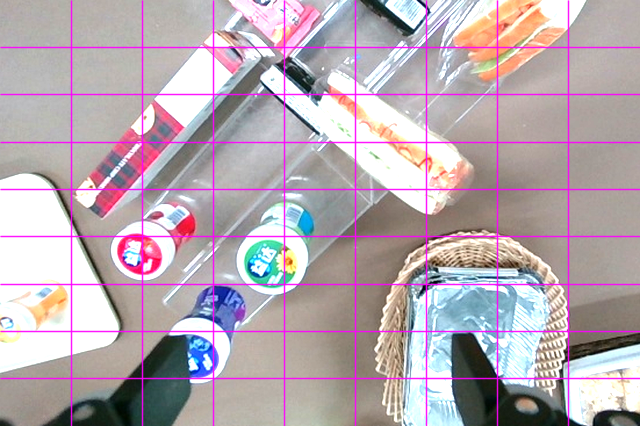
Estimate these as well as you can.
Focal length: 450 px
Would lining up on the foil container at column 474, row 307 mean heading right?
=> Yes.
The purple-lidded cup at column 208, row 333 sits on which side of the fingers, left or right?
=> left
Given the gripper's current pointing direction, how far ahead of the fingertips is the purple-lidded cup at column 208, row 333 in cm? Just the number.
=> 22.5
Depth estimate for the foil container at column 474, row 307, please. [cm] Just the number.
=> 54.7
